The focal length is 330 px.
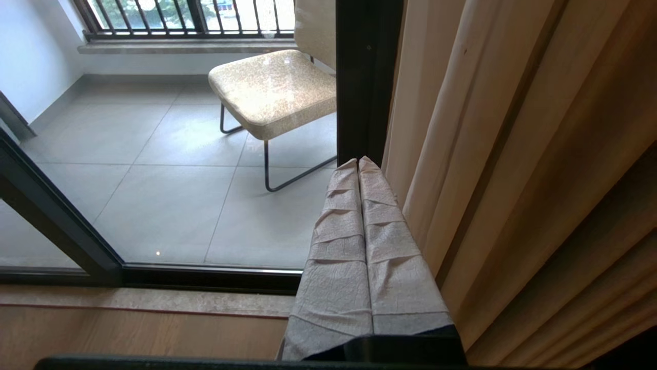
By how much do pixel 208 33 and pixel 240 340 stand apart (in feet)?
6.221

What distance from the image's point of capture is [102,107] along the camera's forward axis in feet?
6.931

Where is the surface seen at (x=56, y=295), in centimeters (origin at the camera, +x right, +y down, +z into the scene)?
(-109.0, 41.2, 128.9)

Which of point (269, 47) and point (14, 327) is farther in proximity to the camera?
point (269, 47)

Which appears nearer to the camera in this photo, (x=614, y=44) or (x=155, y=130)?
(x=614, y=44)

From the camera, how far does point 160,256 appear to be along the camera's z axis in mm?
1424

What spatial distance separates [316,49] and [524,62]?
150.2 centimetres

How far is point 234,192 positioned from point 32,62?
153.3cm

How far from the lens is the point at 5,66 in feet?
5.851

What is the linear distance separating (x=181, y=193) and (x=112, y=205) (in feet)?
1.091

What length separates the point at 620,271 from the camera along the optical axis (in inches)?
17.23

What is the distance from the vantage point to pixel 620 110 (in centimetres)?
31.3

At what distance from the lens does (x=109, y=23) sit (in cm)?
213.0

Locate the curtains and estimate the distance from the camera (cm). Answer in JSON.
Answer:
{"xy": [513, 153], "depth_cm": 34.6}

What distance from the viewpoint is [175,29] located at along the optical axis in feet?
6.976

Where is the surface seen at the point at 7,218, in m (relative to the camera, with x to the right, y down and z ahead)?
(-1.552, 0.125, 1.556)

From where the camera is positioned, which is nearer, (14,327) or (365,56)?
(365,56)

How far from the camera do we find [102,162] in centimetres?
179.3
